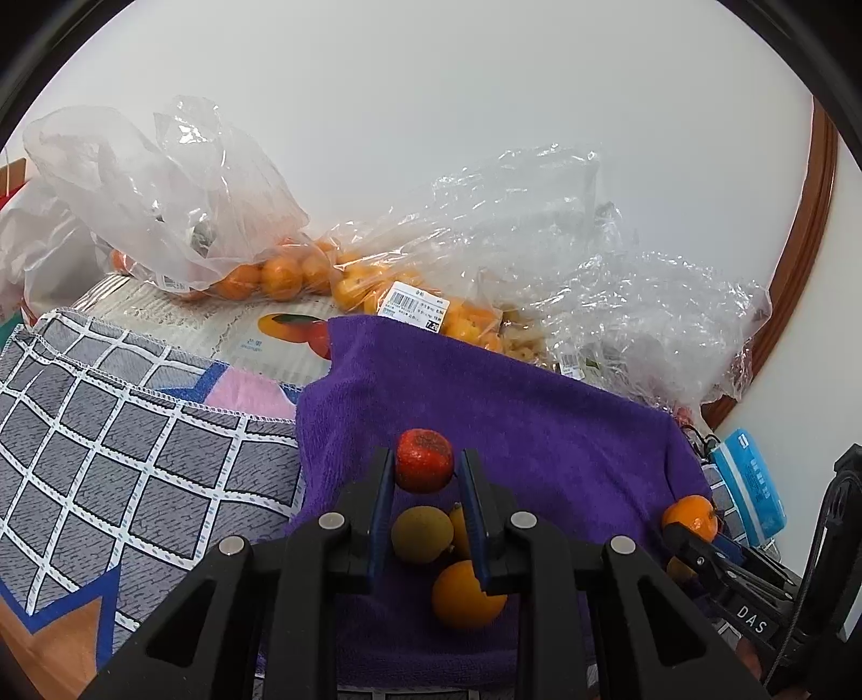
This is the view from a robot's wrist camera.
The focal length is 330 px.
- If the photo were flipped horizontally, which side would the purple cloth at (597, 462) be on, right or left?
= left
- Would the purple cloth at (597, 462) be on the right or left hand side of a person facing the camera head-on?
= left
